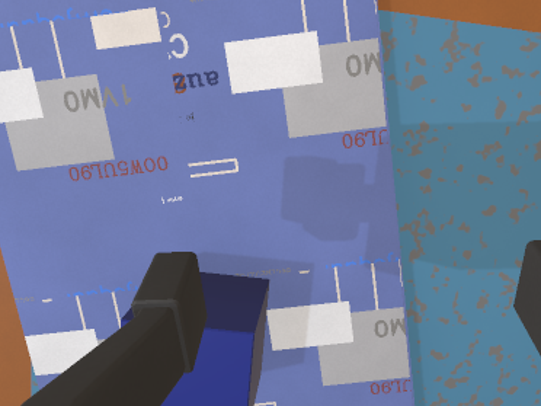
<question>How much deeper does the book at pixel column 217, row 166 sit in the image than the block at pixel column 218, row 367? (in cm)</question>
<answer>2.4</answer>
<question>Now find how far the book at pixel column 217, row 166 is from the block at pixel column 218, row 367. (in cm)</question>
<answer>6.5</answer>
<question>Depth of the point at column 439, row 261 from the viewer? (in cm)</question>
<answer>18.1</answer>
